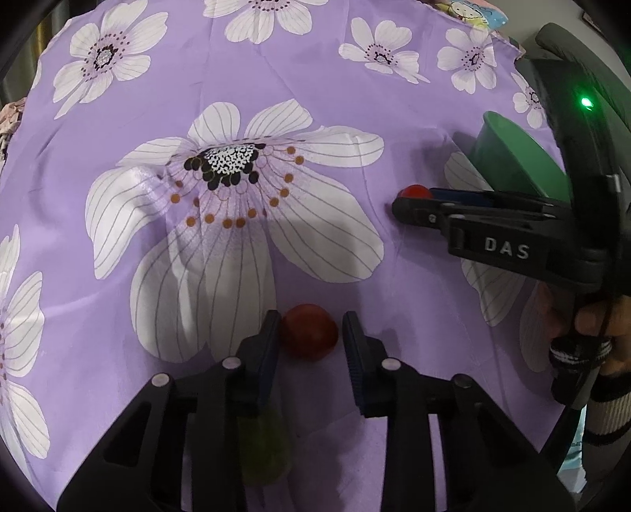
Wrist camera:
Depth to the bench at [315, 78], please. Give it in mm.
Answer:
The depth is 272 millimeters.
What distance is the surface at [290, 284] from the camera at? Give it in mm.
Answer:
Roughly 137 millimeters.
How far away does the surface at [363, 421] sit from the point where this was shot? Give it in mm.
Answer:
Roughly 106 millimeters from the viewpoint.
What's the camera depth reading for the surface at [475, 121]? Give it in mm.
Answer:
353 millimeters or so.
distance camera the surface at [197, 291]
Give it in mm.
Answer:
I'd estimate 118 millimeters.
How far off is the surface at [335, 199] from whoever took this picture? Give it in mm.
Answer:
Looks like 166 millimeters.
Guess how far the surface at [414, 360] is from the lens. Give it in mm.
Answer:
128 millimeters, roughly.
Guess how far the surface at [248, 332] is from the lens. Give it in mm.
Answer:
119 millimeters from the camera.
